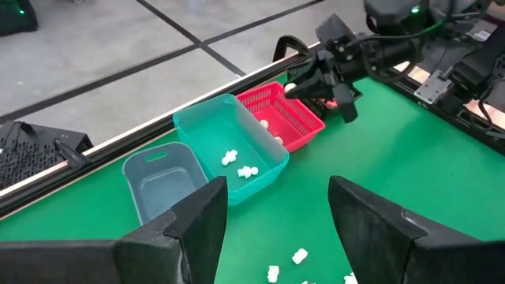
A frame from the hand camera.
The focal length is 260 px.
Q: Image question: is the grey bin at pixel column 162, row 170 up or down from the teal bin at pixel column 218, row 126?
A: down
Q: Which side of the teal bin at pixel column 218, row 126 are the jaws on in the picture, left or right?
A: right
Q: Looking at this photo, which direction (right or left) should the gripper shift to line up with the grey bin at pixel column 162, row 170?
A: left
